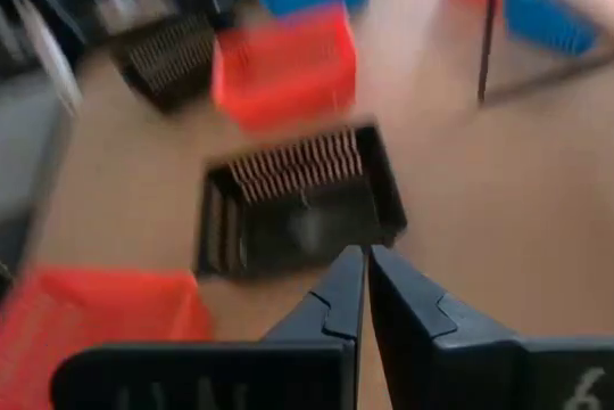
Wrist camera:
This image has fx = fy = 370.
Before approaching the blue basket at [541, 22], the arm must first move 18.5cm to the right and 9.8cm up.
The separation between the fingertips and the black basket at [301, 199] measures 22.5cm.
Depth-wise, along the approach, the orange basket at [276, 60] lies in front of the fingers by 35.3cm.
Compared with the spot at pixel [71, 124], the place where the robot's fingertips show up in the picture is lower.
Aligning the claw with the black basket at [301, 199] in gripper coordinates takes 4.4cm to the left and 5.4cm down.
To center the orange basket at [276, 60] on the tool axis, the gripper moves 8.2cm to the left and 6.3cm up.
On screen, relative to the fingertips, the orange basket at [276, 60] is higher.
